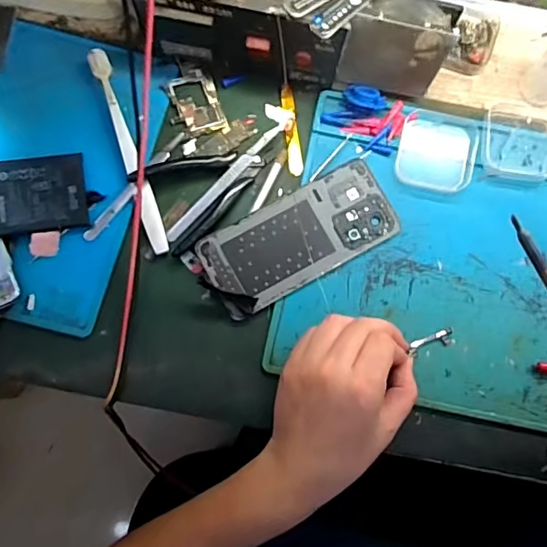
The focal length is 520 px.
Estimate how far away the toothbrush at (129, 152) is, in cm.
42.8
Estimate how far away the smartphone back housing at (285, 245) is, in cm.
42.0
